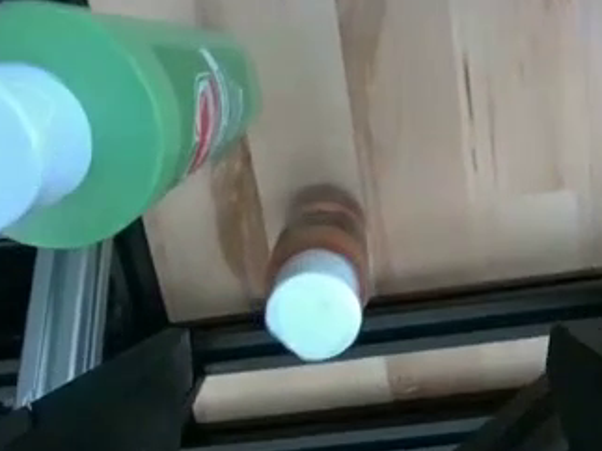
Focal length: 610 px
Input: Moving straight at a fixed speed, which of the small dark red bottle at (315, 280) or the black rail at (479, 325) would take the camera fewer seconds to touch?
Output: The small dark red bottle.
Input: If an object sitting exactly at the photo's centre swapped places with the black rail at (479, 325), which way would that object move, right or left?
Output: Right.
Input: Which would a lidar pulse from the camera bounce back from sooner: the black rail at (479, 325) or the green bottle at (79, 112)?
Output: The green bottle.
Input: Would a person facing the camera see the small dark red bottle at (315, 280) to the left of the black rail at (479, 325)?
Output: No.
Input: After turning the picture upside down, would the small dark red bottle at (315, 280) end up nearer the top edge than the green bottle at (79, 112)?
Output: Yes.
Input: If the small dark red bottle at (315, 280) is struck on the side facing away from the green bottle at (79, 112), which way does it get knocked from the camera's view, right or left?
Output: Left.
